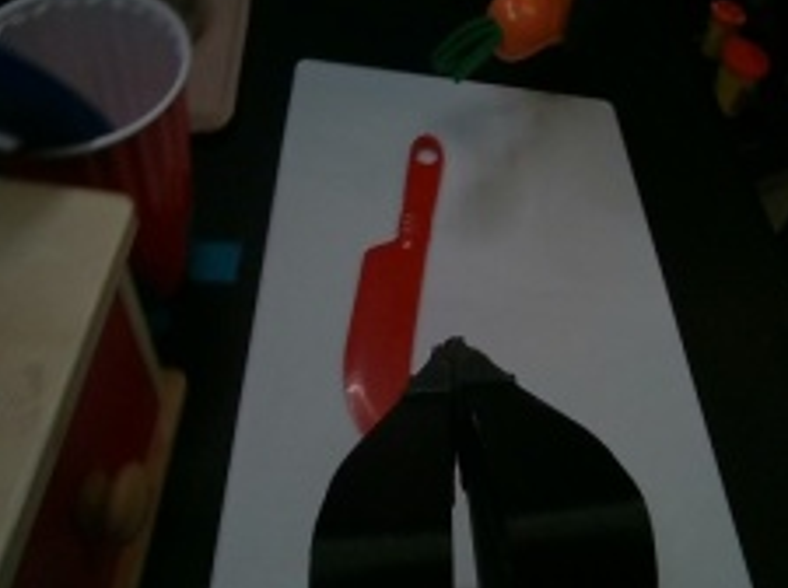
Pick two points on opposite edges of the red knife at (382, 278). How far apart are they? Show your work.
Actual size: about 3.7 cm
Endpoints: (361, 275), (419, 285)
Size in the image = sqrt((419 - 361)^2 + (285 - 275)^2) = 59 px
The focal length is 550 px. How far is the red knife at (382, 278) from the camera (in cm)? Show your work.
Distance = focal length * actual size / size in the image = 550 * 3.7 / 59 = 34.5 cm
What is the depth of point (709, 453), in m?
0.332
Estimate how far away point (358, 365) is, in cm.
31.7
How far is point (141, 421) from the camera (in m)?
0.259
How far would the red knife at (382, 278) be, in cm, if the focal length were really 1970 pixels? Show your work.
Distance = focal length * actual size / size in the image = 1970 * 3.7 / 59 = 123.5 cm
